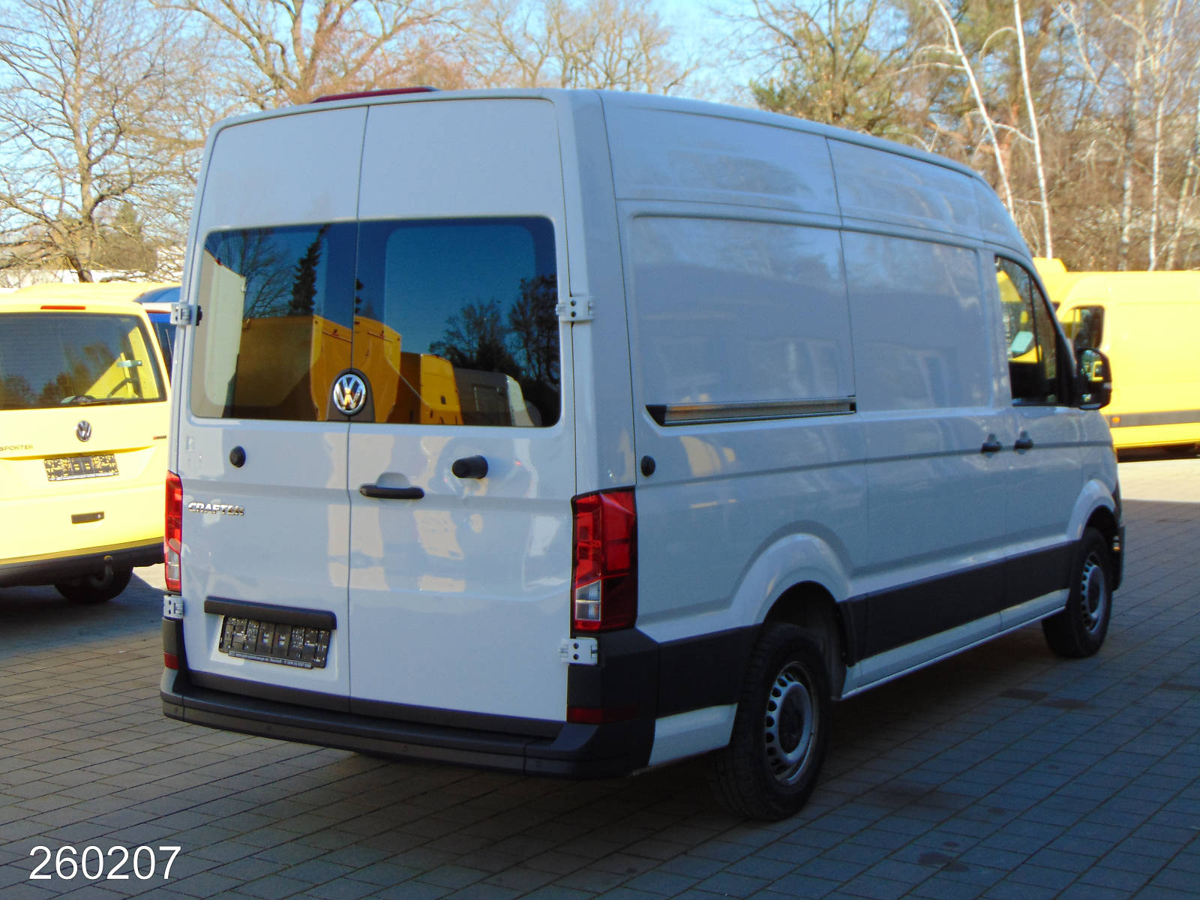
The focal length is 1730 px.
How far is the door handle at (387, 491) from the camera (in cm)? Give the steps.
Edge pixels: (359, 490), (424, 494)
Real span ≈ 20.7 cm
Span in pixels = √((424 − 359)² + (494 − 490)²) = 65 px
Distance from the camera = focal length × real span ÷ span in pixels = 1730 × 20.7 ÷ 65 = 550.9 cm
